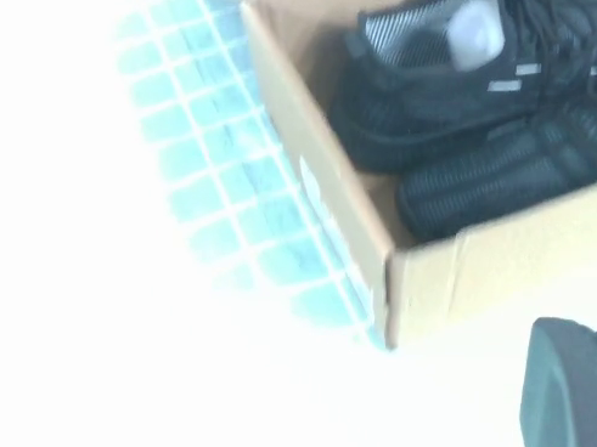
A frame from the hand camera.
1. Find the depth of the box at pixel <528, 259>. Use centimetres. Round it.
It's roughly 44 cm from the lens.
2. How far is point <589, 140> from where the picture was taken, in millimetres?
480 mm from the camera.
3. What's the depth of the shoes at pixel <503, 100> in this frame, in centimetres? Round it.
Somewhere near 48 cm.
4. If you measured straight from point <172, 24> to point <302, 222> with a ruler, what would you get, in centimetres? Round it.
The distance is about 24 cm.
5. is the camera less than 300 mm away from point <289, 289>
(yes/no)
No
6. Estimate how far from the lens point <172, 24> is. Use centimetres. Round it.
It's roughly 65 cm from the lens.
